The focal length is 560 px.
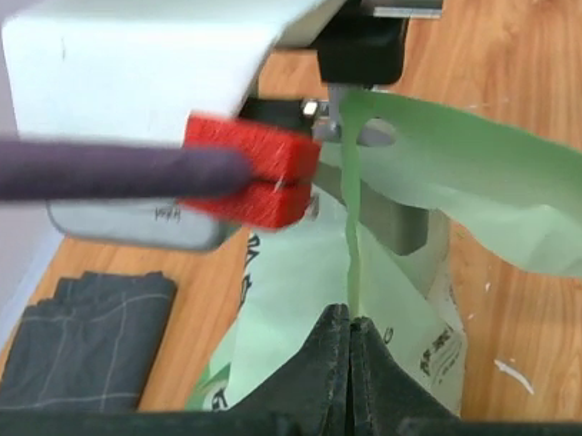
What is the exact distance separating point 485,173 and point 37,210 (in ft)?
2.241

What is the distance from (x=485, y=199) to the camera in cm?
21.1

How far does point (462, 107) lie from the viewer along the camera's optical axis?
51.2 centimetres

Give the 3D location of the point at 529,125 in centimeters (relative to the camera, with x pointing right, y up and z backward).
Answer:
(20.2, 7.9, -45.9)

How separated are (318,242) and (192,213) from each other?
0.248ft

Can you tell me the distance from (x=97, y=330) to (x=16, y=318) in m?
0.212

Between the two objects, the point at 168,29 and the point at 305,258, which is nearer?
the point at 168,29

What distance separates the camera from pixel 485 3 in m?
0.583

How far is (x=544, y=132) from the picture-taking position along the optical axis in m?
0.446

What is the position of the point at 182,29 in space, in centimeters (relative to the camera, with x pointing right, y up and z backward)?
(-1.8, 3.2, -10.0)

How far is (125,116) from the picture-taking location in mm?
106

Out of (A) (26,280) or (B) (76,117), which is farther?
(A) (26,280)

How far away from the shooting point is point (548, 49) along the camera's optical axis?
19.56 inches

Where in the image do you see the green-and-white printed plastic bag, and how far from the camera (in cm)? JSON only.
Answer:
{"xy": [516, 193], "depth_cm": 20.8}

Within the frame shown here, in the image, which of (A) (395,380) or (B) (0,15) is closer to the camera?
(A) (395,380)

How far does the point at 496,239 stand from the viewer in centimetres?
21.9

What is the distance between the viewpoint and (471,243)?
42.2 cm

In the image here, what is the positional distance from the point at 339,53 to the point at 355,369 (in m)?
0.081
